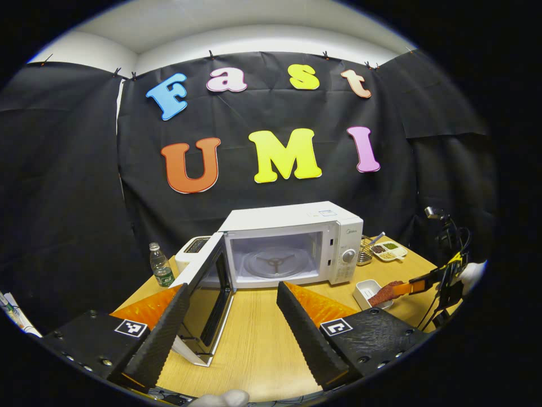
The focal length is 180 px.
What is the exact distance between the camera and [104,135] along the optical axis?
536 millimetres

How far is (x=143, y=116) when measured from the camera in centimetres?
67.3

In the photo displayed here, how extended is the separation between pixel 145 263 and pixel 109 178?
0.551 meters

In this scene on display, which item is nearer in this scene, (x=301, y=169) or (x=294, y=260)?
(x=294, y=260)

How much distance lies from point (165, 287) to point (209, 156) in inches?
25.85

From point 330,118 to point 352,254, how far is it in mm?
779

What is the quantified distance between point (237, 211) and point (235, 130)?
0.463m

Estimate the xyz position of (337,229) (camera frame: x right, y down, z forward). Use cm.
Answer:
(17.6, 7.5, 44.3)

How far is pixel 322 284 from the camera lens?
1.617ft

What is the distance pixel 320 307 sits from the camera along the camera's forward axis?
3.80 inches

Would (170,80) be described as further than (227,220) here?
Yes

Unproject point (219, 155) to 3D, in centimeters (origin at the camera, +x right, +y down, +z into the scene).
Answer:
(-23.6, -26.1, 79.6)

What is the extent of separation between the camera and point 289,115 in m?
0.823

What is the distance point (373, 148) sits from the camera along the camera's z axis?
0.863 meters

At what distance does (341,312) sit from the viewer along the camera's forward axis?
0.284 feet

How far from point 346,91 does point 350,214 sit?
85.3 centimetres

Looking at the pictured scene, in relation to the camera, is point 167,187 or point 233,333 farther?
point 167,187

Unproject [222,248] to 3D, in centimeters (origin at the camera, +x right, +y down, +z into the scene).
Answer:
(-11.5, 12.5, 41.6)

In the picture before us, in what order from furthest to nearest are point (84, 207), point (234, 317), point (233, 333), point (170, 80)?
1. point (170, 80)
2. point (84, 207)
3. point (234, 317)
4. point (233, 333)

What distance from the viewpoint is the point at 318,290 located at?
465mm

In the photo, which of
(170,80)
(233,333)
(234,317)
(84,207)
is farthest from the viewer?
(170,80)

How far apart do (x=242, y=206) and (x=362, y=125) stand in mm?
839

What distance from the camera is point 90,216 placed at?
48.6 cm
